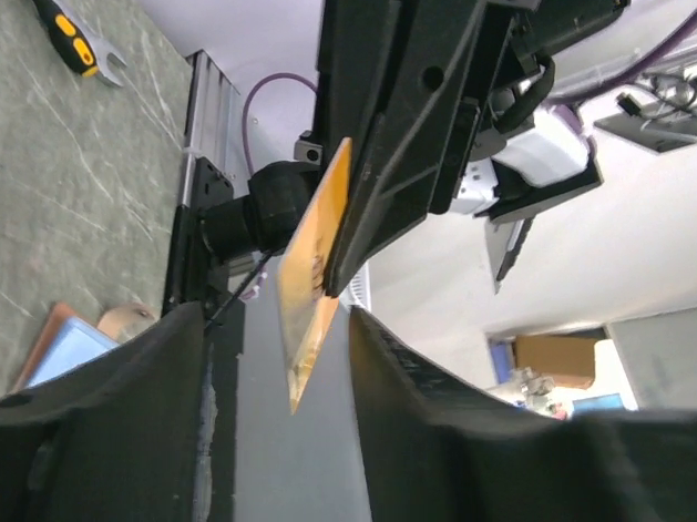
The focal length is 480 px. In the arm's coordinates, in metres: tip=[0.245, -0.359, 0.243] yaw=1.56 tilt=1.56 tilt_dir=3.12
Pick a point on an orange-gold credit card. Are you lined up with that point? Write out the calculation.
Orange-gold credit card: pixel (306, 306)
Going straight down, the gripper lands at: (274, 315)
Gap right in the picture ≈ 0.001 m
Gap up in the picture ≈ 0.000 m
Picture right, in the arm's axes = (cos(yaw), sin(yaw)) = (cos(1.56), sin(1.56)) = (0.011, 1.000)
Picture up, in the arm's axes = (-sin(yaw), cos(yaw)) = (-1.000, 0.011)
Move = gap right · picture right + gap up · picture up = 0.001 · (0.011, 1.000) + 0.000 · (-1.000, 0.011) = (0.000, 0.001) m
New position = tip + move = (0.245, -0.359) + (0.000, 0.001) = (0.245, -0.358) m
Length of the move = √(0.000² + 0.001²) = 0.001 m
Lined up (within 0.02 m)? 0.001 < 0.02, so yes
